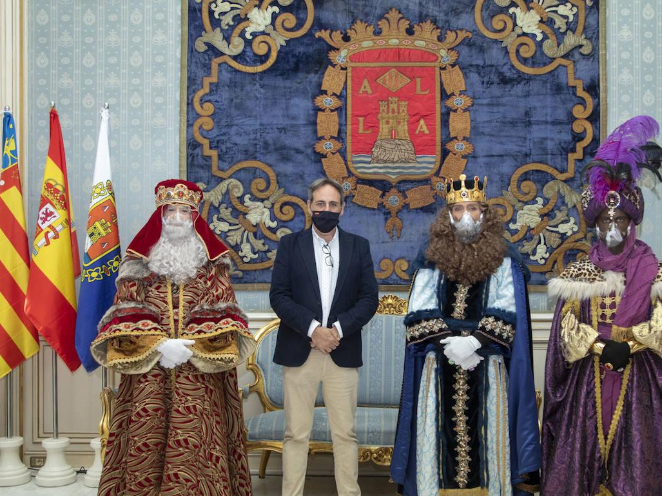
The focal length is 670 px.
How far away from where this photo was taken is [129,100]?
5.09 meters

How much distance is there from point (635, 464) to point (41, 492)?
365cm

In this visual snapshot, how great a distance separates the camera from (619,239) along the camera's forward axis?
3.49m

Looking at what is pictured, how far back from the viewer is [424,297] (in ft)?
12.0

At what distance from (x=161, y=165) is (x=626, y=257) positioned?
10.8 ft

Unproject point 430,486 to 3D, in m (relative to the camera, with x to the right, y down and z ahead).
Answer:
(0.52, 1.26, 3.55)

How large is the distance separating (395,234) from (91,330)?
2.26m

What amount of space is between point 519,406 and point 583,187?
126 cm

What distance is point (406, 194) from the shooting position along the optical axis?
199 inches

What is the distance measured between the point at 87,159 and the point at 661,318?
4030 mm

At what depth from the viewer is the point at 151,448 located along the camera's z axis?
352 cm

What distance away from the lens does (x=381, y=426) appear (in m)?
4.21

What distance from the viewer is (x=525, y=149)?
509cm

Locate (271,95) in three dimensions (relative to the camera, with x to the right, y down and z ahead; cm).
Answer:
(-46, -116, 510)

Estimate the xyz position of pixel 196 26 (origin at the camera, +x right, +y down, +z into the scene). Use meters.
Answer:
(-1.02, -1.69, 5.10)

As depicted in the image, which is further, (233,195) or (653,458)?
(233,195)

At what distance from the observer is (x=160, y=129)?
16.7 feet

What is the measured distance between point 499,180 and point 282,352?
231 centimetres

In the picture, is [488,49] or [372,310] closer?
[372,310]

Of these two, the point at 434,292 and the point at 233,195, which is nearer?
the point at 434,292

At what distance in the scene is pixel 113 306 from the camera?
12.1ft
